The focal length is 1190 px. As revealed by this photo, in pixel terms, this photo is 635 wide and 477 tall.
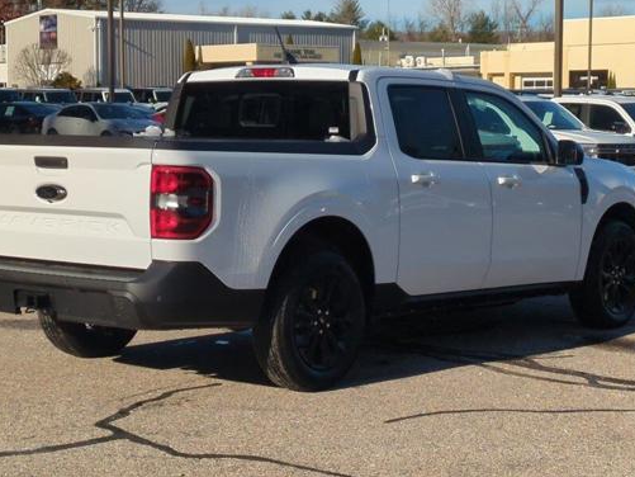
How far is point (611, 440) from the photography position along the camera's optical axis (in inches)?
253

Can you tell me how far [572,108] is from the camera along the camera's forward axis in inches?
854

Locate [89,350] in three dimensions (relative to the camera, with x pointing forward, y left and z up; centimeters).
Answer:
(820, 157, -77)

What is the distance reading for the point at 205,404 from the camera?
6984 millimetres

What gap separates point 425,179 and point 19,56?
70566 millimetres

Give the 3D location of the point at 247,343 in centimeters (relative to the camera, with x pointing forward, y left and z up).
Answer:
(893, 52, -78)

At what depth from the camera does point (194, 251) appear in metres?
6.46

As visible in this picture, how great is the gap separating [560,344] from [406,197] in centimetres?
215

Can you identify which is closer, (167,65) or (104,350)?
(104,350)

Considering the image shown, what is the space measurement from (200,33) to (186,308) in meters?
66.7

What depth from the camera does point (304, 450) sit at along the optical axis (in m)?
6.05

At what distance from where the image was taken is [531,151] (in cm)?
886

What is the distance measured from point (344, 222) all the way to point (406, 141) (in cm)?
85

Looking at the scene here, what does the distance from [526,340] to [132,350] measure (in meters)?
3.00

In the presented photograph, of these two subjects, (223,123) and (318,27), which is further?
(318,27)

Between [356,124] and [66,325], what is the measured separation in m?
2.39

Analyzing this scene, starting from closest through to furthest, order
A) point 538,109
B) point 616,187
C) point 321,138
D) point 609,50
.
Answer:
point 321,138 → point 616,187 → point 538,109 → point 609,50

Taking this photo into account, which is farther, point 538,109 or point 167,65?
point 167,65

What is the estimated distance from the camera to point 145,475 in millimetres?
5609

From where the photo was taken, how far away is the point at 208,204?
647cm

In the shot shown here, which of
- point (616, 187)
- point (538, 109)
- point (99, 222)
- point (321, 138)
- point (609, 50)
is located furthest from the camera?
point (609, 50)

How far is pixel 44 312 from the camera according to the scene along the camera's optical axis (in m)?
7.03

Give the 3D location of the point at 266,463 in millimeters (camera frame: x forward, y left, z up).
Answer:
(5841, 248, -1101)
